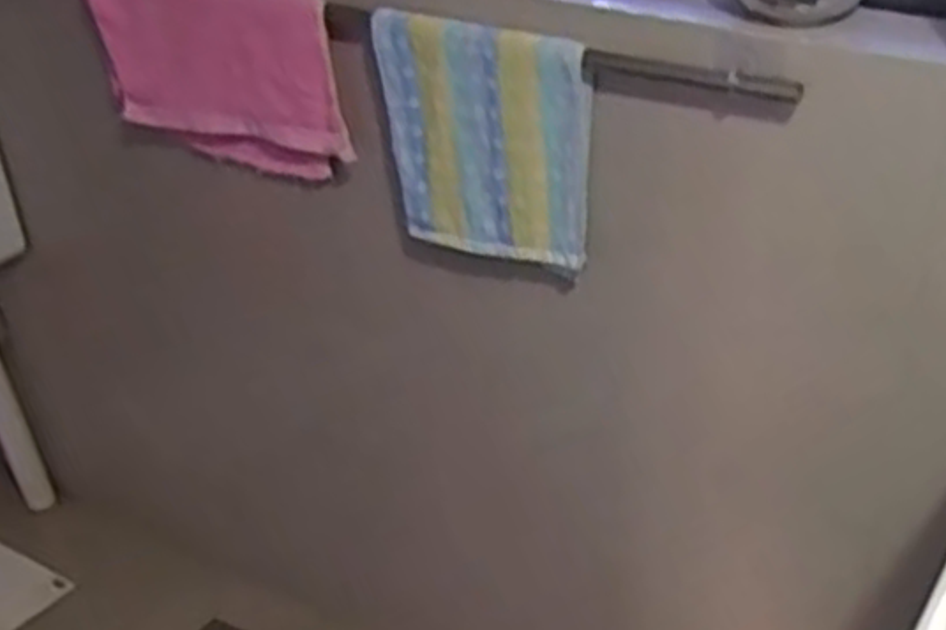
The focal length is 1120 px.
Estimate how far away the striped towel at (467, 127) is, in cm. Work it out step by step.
Opposite edges: (479, 24), (479, 257)
True size ≈ 23.3 cm
Size in the image = 257 − 24 = 233 px
Depth = focal length × true size / size in the image = 1120 × 23.3 / 233 = 112.0 cm
